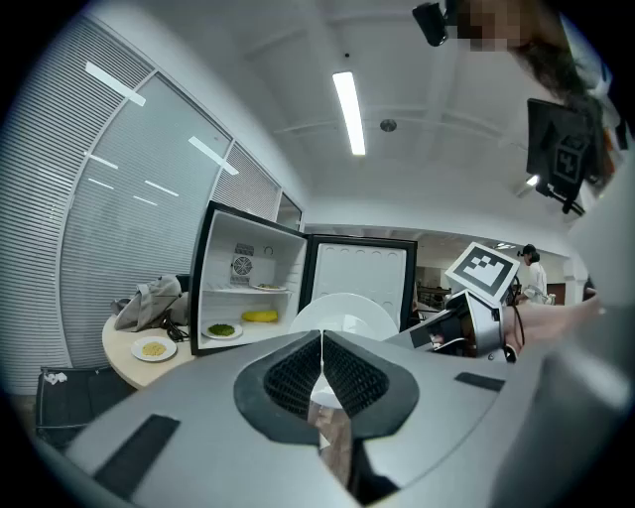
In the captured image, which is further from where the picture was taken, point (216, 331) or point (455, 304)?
point (216, 331)

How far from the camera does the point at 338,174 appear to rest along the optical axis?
10.185ft

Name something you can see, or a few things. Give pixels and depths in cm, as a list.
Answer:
- plate (347, 310): 19.6 cm

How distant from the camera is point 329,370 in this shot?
8.8 cm

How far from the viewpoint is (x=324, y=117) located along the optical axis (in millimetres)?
1884

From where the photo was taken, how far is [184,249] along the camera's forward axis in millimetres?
1078

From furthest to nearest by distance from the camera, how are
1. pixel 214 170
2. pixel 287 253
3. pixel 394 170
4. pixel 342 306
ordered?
pixel 394 170, pixel 214 170, pixel 287 253, pixel 342 306

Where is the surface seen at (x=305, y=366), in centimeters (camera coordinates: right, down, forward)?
(-0.9, 7.1, 8.3)

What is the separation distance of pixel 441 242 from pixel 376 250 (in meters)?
3.850

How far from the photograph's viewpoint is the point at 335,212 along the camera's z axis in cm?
304.6

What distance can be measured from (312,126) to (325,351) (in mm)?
3044

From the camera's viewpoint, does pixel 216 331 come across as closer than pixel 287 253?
Yes

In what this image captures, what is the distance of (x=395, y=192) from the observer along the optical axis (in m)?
2.643

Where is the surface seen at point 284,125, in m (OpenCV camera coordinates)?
(-0.588, -2.213, 2.053)

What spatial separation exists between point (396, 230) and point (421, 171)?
137.5 cm

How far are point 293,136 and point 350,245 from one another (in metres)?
2.838

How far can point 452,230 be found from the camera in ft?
7.316

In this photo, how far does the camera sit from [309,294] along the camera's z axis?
580 millimetres
